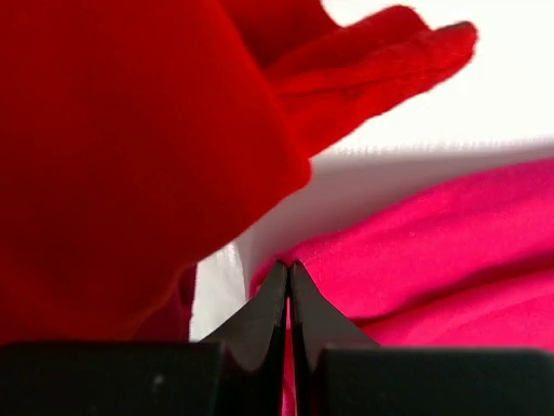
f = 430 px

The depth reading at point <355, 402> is 0.031 m.
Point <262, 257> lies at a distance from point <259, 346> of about 0.115 m.
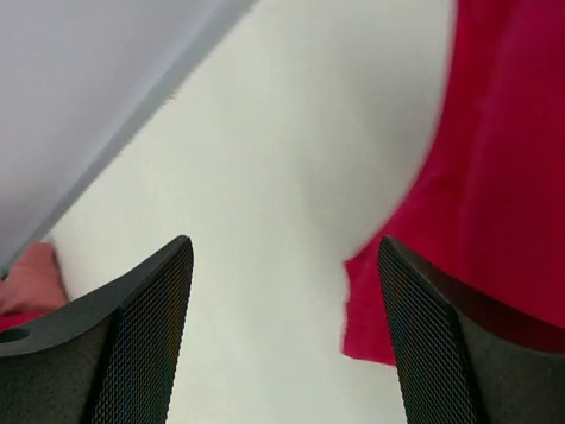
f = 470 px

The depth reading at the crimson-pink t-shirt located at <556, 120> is 0.147 m.
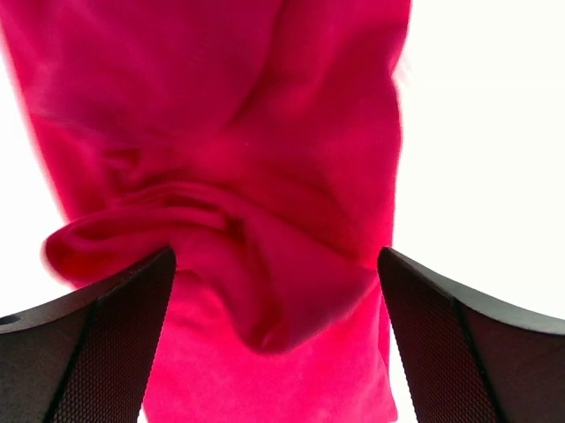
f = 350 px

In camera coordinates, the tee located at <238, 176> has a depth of 0.149 m.
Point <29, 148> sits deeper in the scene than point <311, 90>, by 0.029 m.
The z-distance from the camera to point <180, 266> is 0.154 m.
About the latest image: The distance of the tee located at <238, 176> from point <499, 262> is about 0.159 m.
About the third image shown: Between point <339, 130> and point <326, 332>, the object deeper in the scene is point <326, 332>.
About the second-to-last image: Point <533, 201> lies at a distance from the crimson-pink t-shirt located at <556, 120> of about 0.027 m.
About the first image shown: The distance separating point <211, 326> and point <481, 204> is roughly 0.146 m.
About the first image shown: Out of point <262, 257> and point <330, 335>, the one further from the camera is point <262, 257>.
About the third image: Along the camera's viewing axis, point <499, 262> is 0.199 m out.
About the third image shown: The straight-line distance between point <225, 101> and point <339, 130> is 0.046 m.
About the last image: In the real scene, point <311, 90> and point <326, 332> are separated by 0.120 m, point to point.
